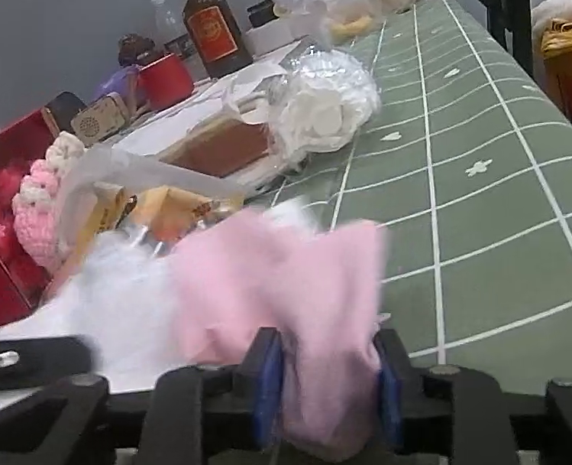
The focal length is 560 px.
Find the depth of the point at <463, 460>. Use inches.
2.6
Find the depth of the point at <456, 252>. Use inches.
8.4
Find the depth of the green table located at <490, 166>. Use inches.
10.1
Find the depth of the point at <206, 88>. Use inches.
41.8
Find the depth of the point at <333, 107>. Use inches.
13.7
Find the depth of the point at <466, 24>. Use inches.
22.3
